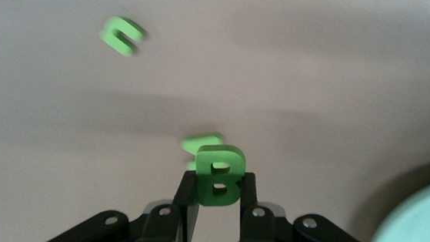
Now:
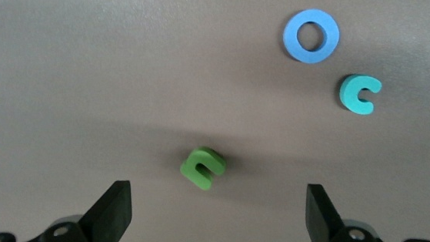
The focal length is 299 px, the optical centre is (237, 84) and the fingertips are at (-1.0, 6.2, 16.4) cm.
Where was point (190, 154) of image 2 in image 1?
[107, 20]
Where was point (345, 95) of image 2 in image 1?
out of view
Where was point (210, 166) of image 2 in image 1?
[127, 32]
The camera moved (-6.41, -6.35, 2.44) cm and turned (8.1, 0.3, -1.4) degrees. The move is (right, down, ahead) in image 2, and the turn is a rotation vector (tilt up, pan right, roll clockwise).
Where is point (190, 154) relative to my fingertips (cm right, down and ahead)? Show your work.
Same point in image 1: (107, 20)
Lens distortion: small
Without the rotation = (107, 20) rotated by (-8.1, -0.3, 1.4) degrees = (109, 60)
Shift in y = 60 - 154 = -94 px
Pixels from centre = 60 - 84 = -24 px
Depth = (focal length · move down - pixels from centre · move ahead) / shift = (299 · (-6.35) - (-24) · 2.44) / (-94) = (-1898.65 - (-58.56)) / (-94) = -1840.09 / (-94) = 19.6 cm
Right of the camera = (x - centre x) · depth / focal length = (190 - 237) · 19.6 / 299 = -3.1 cm
Down from the camera = (y - centre y) · depth / focal length = (154 - 84) · 19.6 / 299 = 4.6 cm
From the fingertips = (right, down, depth) - fingertips = (-3.1, 4.6, 19.6) - (-1.0, 6.2, 16.4) = (-2.1, -1.6, 3.2) cm
Between the fingers? no
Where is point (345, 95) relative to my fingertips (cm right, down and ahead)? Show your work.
Same point in image 1: out of view, so can't triangulate
Depth ≈ 18.7 cm
Right of the camera = (x - centre x) · depth / focal length = (345 - 237) · 18.7 / 299 = 6.8 cm
Down from the camera = (y - centre y) · depth / focal length = (95 - 84) · 18.7 / 299 = 0.7 cm
From the fingertips = (right, down, depth) - fingertips = (6.8, 0.7, 18.7) - (-1.0, 6.2, 16.4) = (7.8, -5.5, 2.3) cm
Between the fingers? no
